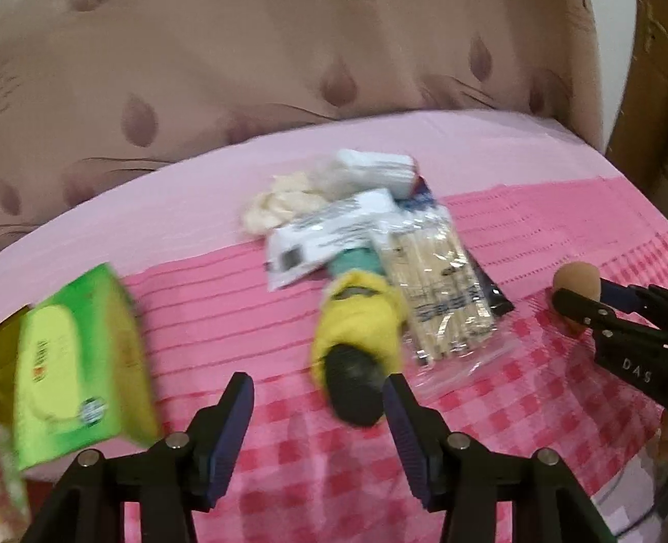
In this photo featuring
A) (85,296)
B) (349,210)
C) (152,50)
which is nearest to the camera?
(85,296)

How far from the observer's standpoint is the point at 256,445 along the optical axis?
0.157 metres

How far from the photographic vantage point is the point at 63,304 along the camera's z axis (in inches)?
6.00

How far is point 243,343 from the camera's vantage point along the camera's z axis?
203 millimetres

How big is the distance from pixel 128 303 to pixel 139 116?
29.4cm

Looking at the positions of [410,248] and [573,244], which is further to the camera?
[573,244]

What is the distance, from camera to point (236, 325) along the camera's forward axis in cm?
21.3

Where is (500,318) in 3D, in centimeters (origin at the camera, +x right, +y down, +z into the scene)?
(12.1, 3.2, 20.4)

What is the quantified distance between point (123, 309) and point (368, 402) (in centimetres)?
17.5

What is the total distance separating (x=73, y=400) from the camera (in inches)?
4.36

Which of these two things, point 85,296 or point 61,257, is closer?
point 85,296

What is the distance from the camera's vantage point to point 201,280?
243 mm

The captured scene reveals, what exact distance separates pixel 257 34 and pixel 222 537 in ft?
1.587

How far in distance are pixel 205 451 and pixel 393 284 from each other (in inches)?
5.96

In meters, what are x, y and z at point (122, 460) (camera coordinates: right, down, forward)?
(-0.057, 0.050, 0.059)

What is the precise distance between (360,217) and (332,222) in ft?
0.070

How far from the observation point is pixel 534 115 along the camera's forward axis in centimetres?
48.0

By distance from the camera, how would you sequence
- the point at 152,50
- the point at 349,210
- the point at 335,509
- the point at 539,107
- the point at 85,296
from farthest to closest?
the point at 539,107
the point at 152,50
the point at 349,210
the point at 85,296
the point at 335,509

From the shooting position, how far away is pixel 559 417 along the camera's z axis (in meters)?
0.150

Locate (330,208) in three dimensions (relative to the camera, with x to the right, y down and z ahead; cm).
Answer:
(-0.3, -5.0, 24.3)

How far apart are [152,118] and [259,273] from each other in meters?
0.300

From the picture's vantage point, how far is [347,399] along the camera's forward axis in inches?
6.23

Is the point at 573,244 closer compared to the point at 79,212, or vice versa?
the point at 573,244
